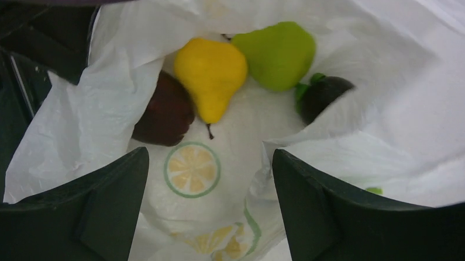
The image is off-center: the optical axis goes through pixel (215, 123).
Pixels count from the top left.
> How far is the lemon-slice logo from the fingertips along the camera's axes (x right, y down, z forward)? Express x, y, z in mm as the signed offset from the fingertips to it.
-23, 36, 148
